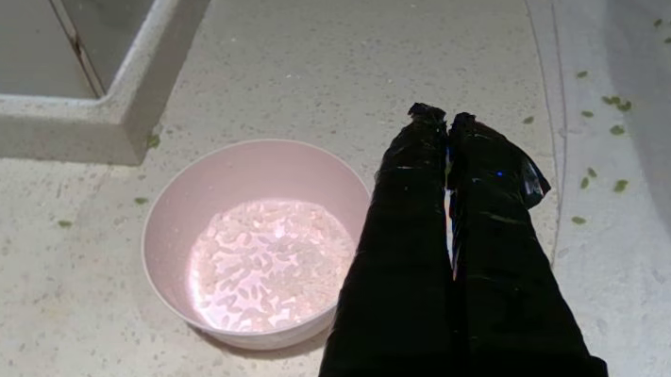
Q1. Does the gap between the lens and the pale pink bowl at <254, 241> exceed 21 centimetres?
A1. Yes

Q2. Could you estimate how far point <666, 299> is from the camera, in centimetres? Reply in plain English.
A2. The depth of point <666, 299> is 32.6 centimetres.

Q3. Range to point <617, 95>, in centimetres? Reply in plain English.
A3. Point <617, 95> lies at roughly 42.2 centimetres from the camera.

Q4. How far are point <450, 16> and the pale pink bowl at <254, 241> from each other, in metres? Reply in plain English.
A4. The segment joining point <450, 16> and the pale pink bowl at <254, 241> has a length of 0.257 metres.

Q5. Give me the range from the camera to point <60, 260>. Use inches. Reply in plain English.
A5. Measured from the camera, point <60, 260> is 14.6 inches away.

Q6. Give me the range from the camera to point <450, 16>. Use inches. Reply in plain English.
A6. In this image, the depth of point <450, 16> is roughly 19.5 inches.

